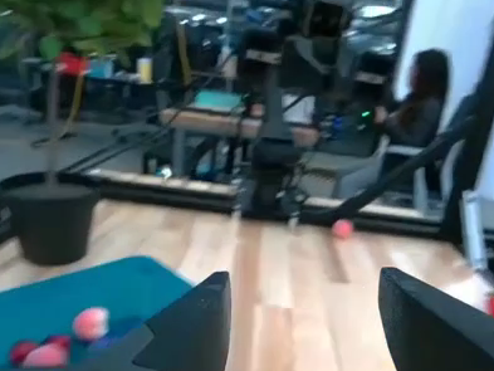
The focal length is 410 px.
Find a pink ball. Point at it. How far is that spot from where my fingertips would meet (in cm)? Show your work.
Where the fingertips would meet: at (303, 287), depth ≈ 11.0 cm
Pink ball: at (89, 326), depth ≈ 38.9 cm
Ahead = object depth - fingertip depth = 38.9 - 11.0 = 27.9 cm
Right of the fingertips ≈ -17.9 cm
Down from the fingertips ≈ 8.6 cm
Straight-line distance = √(ahead² + right² + down²) = √(27.9² + (-17.9)² + 8.6²) = 34.2 cm
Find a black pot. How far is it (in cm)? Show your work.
Position in the image: (50, 208)
Edges: (49, 185), (49, 264)
Size in the image = 264 - 185 = 79 px
Physical size ≈ 10.3 cm
Depth = focal length × physical size / size in the image = 410 × 10.3 / 79 = 53.5 cm
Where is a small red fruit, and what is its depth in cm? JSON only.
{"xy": [25, 346], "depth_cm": 35.9}
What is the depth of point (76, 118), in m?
4.762
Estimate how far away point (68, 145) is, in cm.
435.8
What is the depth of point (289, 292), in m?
0.555
